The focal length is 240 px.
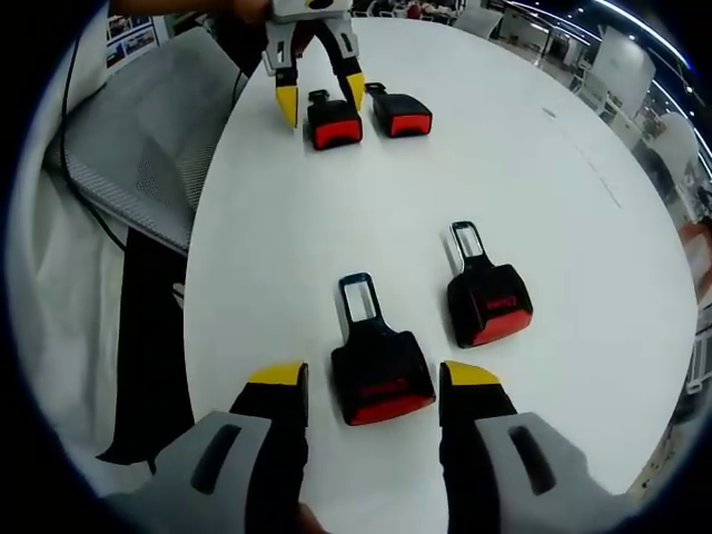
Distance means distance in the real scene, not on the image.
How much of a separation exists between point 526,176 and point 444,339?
22.9 centimetres

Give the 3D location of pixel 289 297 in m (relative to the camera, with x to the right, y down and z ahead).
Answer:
(-0.048, 0.021, 0.151)

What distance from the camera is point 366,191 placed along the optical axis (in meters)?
0.19

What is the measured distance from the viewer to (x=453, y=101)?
289mm

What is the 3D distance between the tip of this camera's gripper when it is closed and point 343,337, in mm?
28

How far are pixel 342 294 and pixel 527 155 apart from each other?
31.4cm

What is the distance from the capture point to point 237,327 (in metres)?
0.14

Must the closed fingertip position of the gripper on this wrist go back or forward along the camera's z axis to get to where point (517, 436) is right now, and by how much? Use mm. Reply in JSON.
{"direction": "back", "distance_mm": 84}

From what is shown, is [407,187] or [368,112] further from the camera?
[368,112]

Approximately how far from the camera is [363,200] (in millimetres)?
189

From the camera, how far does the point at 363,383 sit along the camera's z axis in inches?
4.31

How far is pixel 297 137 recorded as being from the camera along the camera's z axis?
23.2 cm

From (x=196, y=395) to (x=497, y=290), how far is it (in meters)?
0.21

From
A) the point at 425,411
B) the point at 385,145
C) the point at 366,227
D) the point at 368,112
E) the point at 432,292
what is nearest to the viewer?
the point at 425,411

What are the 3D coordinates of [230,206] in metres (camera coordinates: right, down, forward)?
(-0.119, -0.055, 0.186)

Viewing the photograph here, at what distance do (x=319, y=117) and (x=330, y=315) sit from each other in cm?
18.7

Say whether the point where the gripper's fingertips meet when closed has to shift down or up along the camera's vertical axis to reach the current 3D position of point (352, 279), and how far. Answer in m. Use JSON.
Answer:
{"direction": "up", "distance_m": 0.053}

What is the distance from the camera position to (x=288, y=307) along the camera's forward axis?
0.486 feet

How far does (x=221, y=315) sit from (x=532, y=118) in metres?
0.55

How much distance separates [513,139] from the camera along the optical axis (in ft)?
0.84

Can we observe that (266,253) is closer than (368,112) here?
Yes

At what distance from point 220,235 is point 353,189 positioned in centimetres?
12.0

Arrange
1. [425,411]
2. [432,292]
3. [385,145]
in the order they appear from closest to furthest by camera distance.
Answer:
1. [425,411]
2. [432,292]
3. [385,145]

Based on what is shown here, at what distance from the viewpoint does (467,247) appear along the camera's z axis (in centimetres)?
16.4

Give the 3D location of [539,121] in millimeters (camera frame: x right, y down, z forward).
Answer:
(341, -278, 291)

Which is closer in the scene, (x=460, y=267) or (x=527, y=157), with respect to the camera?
(x=460, y=267)

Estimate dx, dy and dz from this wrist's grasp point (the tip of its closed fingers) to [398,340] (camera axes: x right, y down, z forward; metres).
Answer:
(0.016, -0.022, -0.005)
